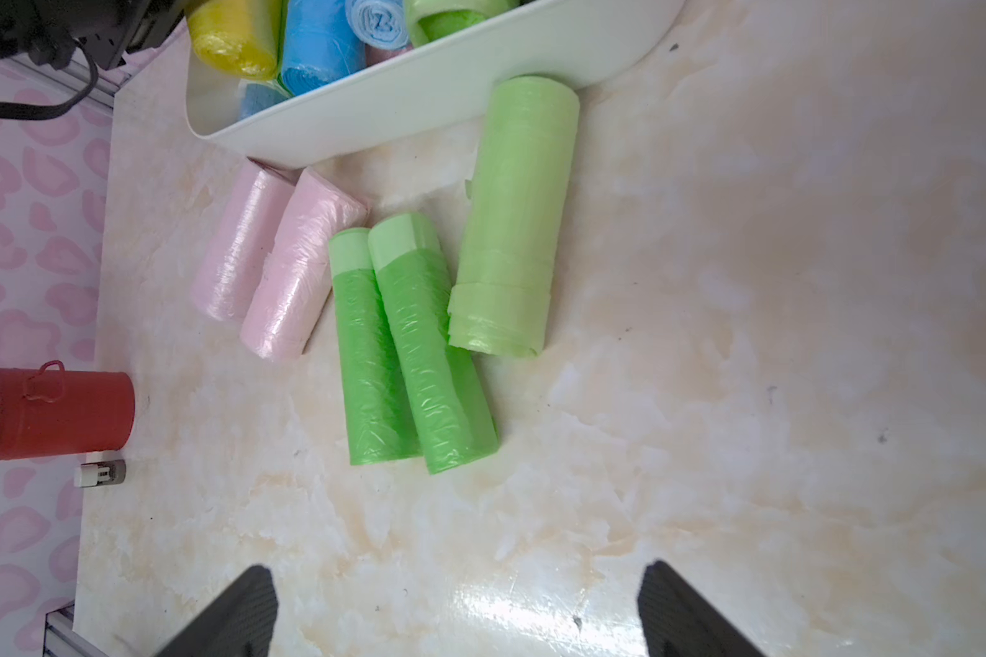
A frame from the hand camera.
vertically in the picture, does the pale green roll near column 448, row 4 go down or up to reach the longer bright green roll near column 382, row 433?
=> down
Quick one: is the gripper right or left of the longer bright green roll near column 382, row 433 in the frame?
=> right
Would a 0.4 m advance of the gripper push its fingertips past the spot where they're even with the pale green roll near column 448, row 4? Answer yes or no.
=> Yes
